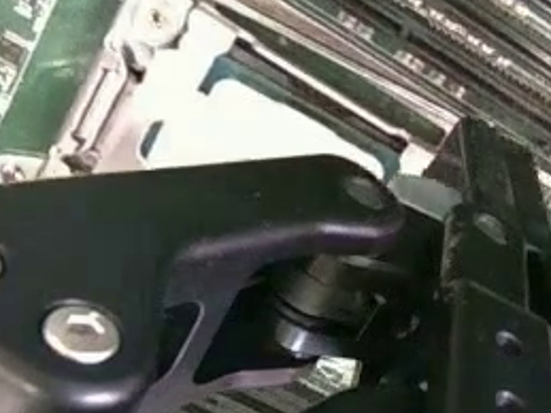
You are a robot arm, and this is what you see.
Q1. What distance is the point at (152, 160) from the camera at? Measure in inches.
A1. 7.3 inches

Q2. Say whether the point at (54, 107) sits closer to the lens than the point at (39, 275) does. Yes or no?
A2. no

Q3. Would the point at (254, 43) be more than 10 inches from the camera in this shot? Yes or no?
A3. no

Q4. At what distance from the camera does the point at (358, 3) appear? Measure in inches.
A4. 6.5 inches

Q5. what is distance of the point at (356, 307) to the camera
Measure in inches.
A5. 4.4 inches

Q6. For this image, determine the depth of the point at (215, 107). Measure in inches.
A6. 6.9 inches

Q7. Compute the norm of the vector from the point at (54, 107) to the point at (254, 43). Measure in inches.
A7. 1.9 inches

